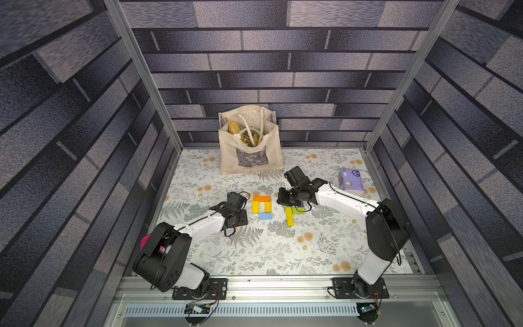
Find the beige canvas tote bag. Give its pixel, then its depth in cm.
(250, 138), 97.4 cm
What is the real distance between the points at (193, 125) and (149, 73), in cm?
32.8
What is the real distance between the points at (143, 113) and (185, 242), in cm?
72.2
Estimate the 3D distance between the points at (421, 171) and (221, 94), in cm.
98.3
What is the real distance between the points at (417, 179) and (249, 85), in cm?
88.0
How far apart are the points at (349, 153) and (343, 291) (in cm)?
76.6
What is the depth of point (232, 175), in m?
1.106
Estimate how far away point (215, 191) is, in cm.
103.6
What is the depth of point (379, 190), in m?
1.057
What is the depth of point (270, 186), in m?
1.058
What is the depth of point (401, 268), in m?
0.802
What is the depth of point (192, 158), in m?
1.184
